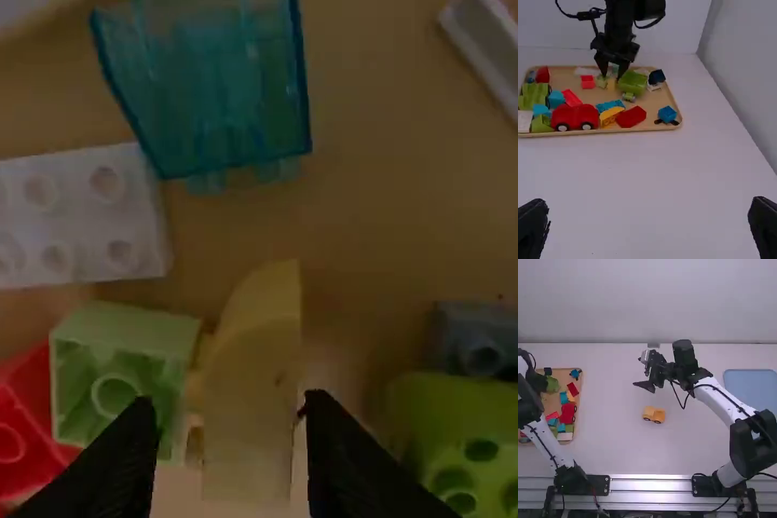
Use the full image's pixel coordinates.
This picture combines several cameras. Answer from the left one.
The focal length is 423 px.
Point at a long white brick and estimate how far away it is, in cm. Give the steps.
Position in the image: (16, 221)
Edges: (14, 159), (24, 287)
Apparent span = √((24 - 14)² + (287 - 159)²) = 128 px
Actual span ≈ 3.3 cm
Distance from the camera = focal length · actual span / apparent span = 423 · 3.3 / 128 = 10.9 cm
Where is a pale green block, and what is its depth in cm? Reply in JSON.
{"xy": [119, 372], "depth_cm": 9.5}
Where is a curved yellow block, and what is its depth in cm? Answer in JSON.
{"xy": [248, 399], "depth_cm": 8.4}
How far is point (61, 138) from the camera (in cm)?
10.2
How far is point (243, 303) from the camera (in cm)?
9.5
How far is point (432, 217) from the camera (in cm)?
10.0
